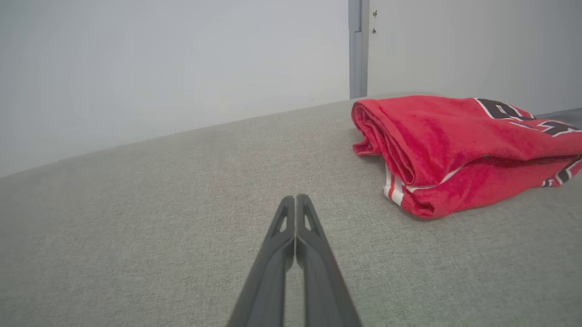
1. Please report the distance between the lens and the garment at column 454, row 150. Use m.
0.20 m, roughly.
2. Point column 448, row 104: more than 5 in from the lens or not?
yep
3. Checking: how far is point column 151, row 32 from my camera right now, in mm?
Maybe 495 mm.
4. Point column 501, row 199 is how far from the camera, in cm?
About 20 cm.
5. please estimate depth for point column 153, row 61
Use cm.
Maybe 53 cm.
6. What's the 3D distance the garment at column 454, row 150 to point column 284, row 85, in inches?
About 19 in, straight-line.
